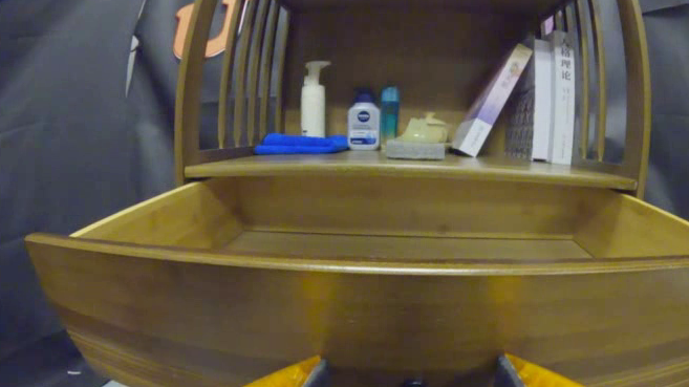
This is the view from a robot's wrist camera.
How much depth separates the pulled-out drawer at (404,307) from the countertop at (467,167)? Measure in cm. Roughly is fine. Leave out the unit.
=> 22
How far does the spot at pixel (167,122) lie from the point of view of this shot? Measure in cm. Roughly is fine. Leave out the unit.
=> 110
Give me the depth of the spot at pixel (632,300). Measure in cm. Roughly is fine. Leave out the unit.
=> 10
